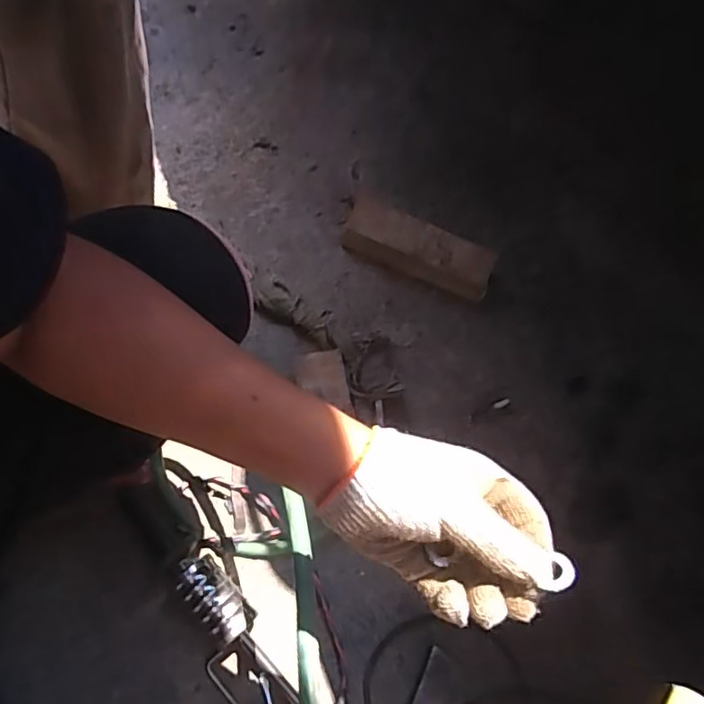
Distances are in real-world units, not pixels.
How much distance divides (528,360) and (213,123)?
0.608m

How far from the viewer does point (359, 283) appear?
923 millimetres

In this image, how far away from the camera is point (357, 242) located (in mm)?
923

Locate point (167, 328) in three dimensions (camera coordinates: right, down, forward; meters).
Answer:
(-0.111, -0.012, 0.348)

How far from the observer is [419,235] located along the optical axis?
914 mm

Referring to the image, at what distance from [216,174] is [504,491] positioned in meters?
0.756

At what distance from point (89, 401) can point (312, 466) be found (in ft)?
0.487

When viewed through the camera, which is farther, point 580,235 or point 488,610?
point 580,235

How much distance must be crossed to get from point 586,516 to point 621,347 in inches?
10.62

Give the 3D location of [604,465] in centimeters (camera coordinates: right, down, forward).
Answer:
(35.7, 17.2, 88.4)

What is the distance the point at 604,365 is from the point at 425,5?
26.12 inches

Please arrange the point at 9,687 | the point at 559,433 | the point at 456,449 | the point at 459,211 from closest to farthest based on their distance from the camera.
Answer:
the point at 456,449
the point at 9,687
the point at 559,433
the point at 459,211

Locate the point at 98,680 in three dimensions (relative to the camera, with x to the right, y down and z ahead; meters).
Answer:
(-0.307, 0.396, 0.627)

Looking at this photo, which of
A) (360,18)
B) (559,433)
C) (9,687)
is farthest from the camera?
(360,18)

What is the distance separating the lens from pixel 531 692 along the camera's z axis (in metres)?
0.710

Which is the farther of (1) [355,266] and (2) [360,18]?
(2) [360,18]

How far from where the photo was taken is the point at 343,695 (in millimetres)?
663

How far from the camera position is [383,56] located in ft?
3.553

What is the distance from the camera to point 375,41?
1.098 metres

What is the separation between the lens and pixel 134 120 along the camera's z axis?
55.2 cm

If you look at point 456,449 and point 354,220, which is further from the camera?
point 354,220

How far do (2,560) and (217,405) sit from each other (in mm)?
330

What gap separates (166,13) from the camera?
1052 mm
